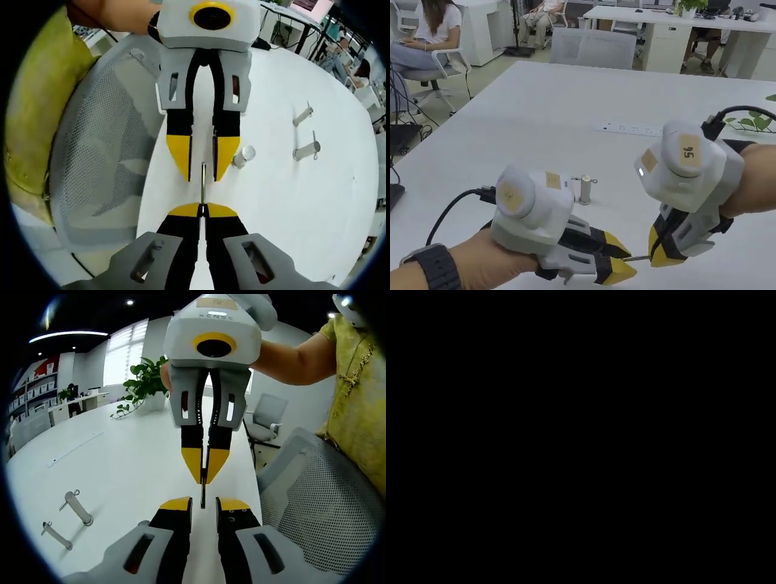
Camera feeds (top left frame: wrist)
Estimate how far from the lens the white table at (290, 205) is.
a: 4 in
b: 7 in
b
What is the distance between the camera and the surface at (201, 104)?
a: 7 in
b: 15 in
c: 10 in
c
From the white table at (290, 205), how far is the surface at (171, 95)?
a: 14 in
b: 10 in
b
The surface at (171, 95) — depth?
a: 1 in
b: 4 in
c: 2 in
b
